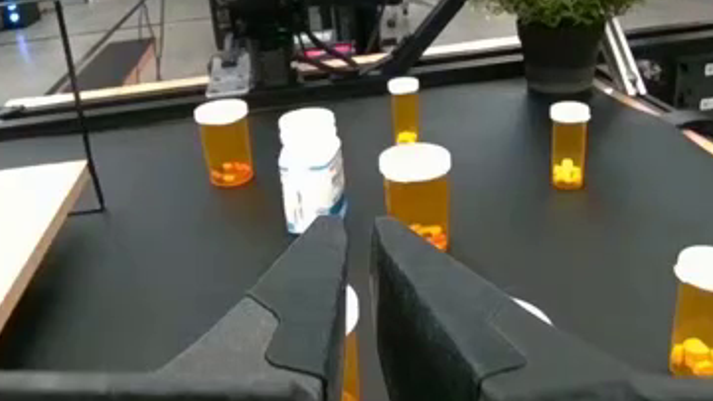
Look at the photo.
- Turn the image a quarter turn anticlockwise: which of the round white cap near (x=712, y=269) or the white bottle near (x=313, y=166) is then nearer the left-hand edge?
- the white bottle
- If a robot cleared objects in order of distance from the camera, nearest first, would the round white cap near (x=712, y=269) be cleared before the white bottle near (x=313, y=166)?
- yes
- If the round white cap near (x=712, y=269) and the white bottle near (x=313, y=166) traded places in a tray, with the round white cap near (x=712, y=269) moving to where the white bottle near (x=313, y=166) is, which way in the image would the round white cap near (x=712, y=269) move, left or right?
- left
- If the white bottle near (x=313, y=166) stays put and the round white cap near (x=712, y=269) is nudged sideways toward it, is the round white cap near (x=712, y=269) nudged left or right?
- left
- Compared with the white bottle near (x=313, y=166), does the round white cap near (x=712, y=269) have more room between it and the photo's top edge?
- yes
